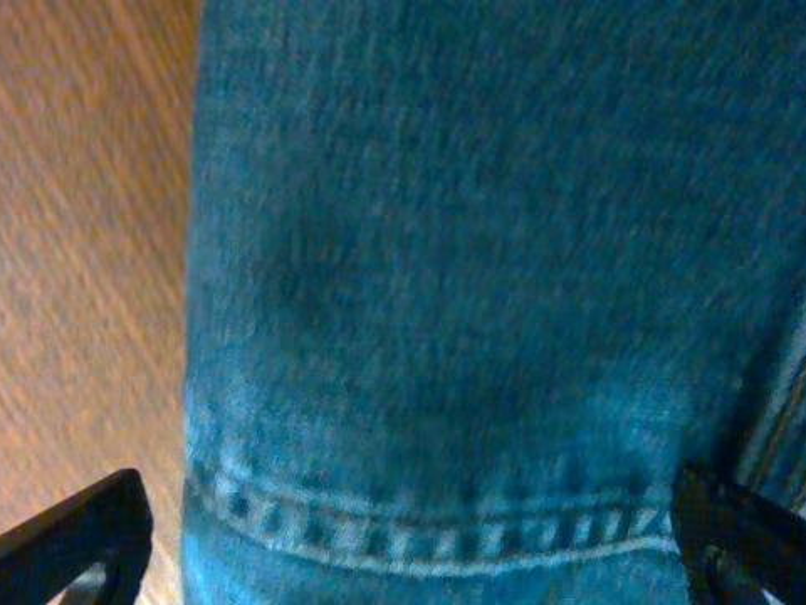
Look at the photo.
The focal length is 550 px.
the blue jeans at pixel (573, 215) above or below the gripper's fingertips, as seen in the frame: above
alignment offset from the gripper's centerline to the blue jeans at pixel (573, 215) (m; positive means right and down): (0.024, -0.048)
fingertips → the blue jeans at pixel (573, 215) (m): 0.055
